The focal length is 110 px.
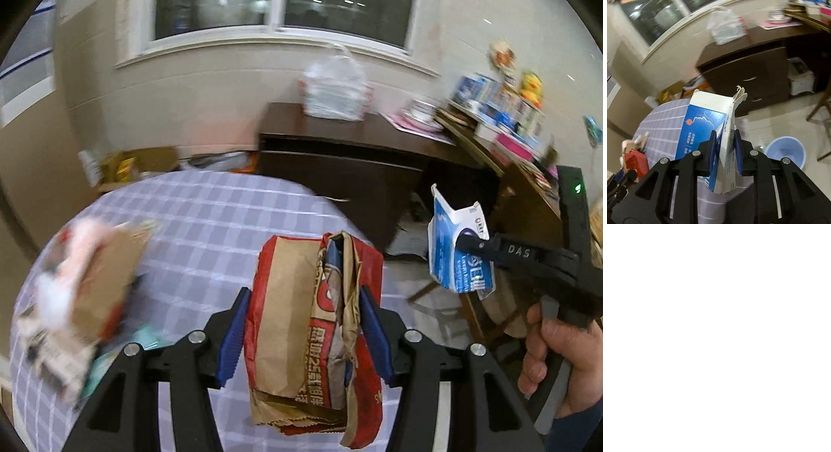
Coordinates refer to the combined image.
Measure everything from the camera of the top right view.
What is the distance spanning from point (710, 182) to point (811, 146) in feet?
2.926

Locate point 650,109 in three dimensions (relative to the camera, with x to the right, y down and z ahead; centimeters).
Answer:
(-84.6, -2.1, 110.9)

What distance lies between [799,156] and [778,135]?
30.5 centimetres

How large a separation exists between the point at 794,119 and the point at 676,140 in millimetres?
909

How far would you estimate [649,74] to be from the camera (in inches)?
46.33

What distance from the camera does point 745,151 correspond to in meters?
0.079

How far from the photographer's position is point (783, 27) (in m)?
0.470

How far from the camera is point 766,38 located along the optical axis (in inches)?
18.26

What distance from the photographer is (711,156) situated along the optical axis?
0.078 metres

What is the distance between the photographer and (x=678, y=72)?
1.159 m

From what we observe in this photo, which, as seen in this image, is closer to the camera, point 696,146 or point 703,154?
point 703,154

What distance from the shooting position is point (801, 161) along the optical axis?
0.422 metres

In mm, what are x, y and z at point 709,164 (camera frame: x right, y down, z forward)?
(-7, 37, 68)

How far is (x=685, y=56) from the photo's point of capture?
0.985 m

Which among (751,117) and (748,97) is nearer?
(748,97)

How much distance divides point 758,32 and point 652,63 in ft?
3.981

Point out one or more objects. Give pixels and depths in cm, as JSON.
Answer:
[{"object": "light blue bin", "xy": [786, 151], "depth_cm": 60.9}, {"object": "dark wooden cabinet", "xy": [750, 72], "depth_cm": 62.5}]
